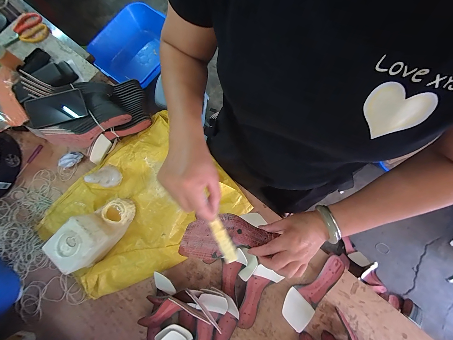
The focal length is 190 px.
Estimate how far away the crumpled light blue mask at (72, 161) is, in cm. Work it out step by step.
Endpoints: (58, 166), (81, 153)
True span ≈ 9.1 cm
Span in pixels = √((81 − 58)² + (166 − 153)²) = 26 px
Distance = focal length × true span / span in pixels = 190 × 9.1 / 26 = 66.5 cm
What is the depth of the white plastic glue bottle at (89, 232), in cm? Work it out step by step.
Endpoints: (127, 199), (58, 270)
True span ≈ 28.6 cm
Span in pixels = √((127 − 58)² + (270 − 199)²) = 99 px
Distance = focal length × true span / span in pixels = 190 × 28.6 / 99 = 54.9 cm
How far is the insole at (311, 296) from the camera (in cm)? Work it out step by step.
Endpoints: (336, 255), (288, 323)
True span ≈ 24.4 cm
Span in pixels = √((336 − 288)² + (323 − 255)²) = 83 px
Distance = focal length × true span / span in pixels = 190 × 24.4 / 83 = 55.9 cm
